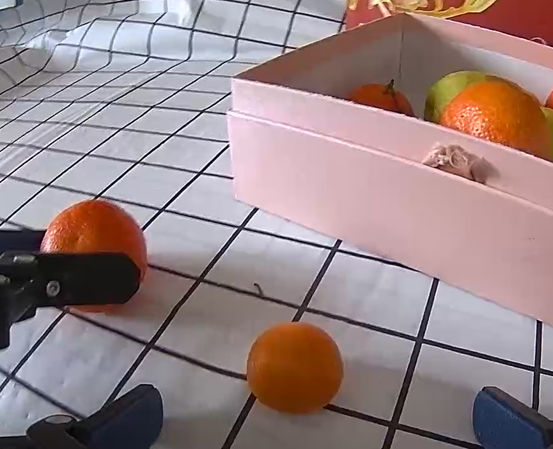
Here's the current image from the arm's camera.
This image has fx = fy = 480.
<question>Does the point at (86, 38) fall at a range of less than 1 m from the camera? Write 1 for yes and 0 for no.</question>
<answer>1</answer>
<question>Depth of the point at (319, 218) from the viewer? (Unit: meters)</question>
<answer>Maybe 0.215 m.</answer>
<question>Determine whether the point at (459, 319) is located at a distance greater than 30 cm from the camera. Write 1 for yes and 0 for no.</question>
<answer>0</answer>
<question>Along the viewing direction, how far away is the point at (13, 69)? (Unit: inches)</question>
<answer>I'd say 18.9 in.</answer>
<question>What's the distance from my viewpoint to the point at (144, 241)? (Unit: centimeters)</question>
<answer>Roughly 18.9 cm from the viewpoint.</answer>
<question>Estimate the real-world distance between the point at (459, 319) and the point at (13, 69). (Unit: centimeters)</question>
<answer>approx 53.8 cm</answer>
